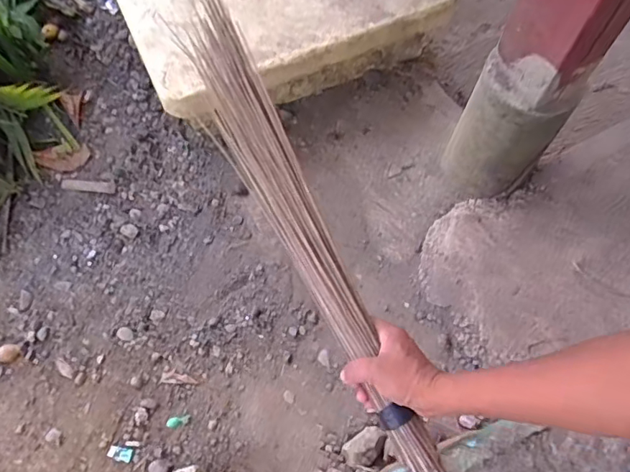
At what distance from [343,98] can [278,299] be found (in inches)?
23.95

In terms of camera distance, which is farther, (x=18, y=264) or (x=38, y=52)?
(x=38, y=52)

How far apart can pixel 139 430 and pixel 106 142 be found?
730mm

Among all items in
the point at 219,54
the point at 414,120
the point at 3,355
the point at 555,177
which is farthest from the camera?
the point at 414,120

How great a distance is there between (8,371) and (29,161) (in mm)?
520

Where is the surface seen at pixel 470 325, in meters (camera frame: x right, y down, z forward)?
(0.358, 0.208, 1.169)

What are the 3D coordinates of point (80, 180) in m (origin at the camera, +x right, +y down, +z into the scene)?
(-0.592, -0.138, 1.295)

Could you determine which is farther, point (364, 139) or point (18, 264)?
point (364, 139)

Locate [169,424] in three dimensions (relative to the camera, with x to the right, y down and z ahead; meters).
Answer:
(-0.315, 0.410, 1.091)

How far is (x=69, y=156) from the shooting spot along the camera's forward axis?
1323mm

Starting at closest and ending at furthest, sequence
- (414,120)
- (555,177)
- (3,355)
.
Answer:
(3,355) → (555,177) → (414,120)

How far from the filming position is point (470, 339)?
45.74 inches

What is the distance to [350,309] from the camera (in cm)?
53.2

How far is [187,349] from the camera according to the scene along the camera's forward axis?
1.155 m

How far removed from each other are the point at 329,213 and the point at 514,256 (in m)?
0.458

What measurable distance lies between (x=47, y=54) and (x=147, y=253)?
0.635 meters

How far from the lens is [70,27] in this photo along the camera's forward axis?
1.456 m

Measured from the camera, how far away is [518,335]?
1.142m

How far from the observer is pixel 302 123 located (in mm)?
1395

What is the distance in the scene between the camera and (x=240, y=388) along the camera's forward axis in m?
1.125

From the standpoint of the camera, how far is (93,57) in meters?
1.449

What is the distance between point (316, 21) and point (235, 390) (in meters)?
0.886

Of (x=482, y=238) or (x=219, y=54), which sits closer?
(x=219, y=54)
